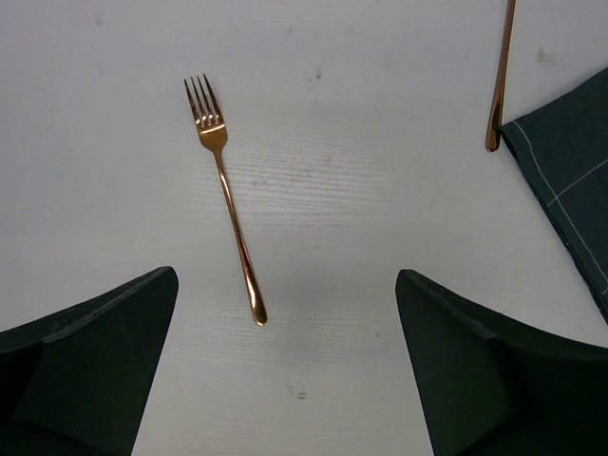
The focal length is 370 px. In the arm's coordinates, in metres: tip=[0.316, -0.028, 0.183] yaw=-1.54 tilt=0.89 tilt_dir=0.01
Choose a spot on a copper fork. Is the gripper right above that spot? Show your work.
Copper fork: at (226, 196)
Spot straight below the gripper: (289, 255)
Error right in the picture ≈ -0.052 m
Error up in the picture ≈ 0.051 m
Picture right, in the arm's axes = (cos(yaw), sin(yaw)) = (cos(-1.54), sin(-1.54)) = (0.031, -1.000)
Picture up, in the arm's axes = (-sin(yaw), cos(yaw)) = (1.000, 0.031)
Move = error right × picture right + error up × picture up = -0.052 × (0.031, -1.000) + 0.051 × (1.000, 0.031) = (0.049, 0.054) m
New position = tip + move = (0.316, -0.028) + (0.049, 0.054) = (0.365, 0.026) m
Length of the move = √(0.049² + 0.054²) = 0.073 m
Lined up (within 0.02 m)? 0.073 ≥ 0.02, so no
